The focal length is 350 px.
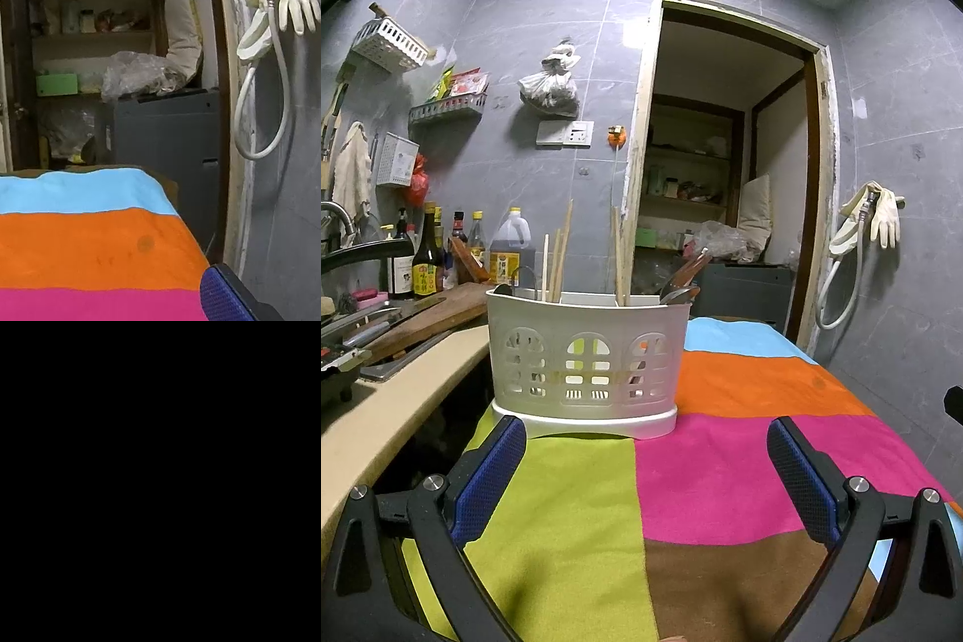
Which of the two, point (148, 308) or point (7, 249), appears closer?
point (148, 308)

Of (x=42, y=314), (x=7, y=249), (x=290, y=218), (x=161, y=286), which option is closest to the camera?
(x=42, y=314)

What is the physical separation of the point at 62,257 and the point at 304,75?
78.9cm

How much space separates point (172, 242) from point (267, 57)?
0.740 meters

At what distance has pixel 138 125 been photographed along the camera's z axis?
1.318 meters

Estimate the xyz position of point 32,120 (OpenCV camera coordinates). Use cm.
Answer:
(-65.8, -21.2, 171.3)

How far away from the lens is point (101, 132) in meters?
1.533

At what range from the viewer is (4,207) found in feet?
1.594

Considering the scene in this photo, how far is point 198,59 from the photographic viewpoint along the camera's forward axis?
1.684 metres

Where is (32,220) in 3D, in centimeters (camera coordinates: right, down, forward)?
(-17.3, 8.4, 45.4)

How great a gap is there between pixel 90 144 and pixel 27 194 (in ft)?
4.422

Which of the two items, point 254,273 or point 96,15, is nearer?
point 254,273

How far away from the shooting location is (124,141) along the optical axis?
4.313ft

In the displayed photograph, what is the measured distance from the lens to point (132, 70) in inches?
56.49

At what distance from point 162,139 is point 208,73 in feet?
1.694

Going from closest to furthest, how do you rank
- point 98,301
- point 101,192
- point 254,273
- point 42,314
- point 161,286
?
1. point 42,314
2. point 98,301
3. point 161,286
4. point 101,192
5. point 254,273

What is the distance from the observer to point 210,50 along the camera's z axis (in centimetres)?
159.4

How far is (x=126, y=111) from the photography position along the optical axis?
4.258ft

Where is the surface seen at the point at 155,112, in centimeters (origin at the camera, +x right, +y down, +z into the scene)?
(-1.9, -18.2, 133.0)

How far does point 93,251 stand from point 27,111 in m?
1.430

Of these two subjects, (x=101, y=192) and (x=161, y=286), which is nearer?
(x=161, y=286)

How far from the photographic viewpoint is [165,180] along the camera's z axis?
29.34 inches

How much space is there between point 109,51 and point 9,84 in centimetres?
130.1
